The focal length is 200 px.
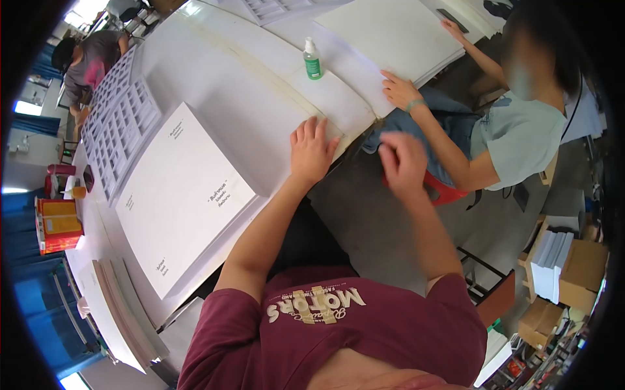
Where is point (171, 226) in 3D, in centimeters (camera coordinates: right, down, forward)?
(-32.8, 6.2, 39.2)

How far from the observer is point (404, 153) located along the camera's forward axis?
0.947 ft

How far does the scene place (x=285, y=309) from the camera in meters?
0.237

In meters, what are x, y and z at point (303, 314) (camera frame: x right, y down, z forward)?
(-0.008, 0.150, 0.235)

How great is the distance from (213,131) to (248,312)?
0.447 metres

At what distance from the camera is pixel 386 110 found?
1.463 feet

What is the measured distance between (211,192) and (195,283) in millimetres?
293

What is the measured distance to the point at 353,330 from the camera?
194 millimetres

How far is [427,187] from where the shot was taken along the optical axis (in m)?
0.939

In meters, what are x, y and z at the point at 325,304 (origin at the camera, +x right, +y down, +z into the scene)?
(0.022, 0.147, 0.257)

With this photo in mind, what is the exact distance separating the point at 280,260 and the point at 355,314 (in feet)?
1.073

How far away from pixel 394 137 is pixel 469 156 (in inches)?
15.21

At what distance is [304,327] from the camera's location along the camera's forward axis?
0.676ft

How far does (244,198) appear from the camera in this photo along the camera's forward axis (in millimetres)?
374

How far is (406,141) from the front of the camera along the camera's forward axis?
0.286m

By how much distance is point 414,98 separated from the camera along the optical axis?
0.363m
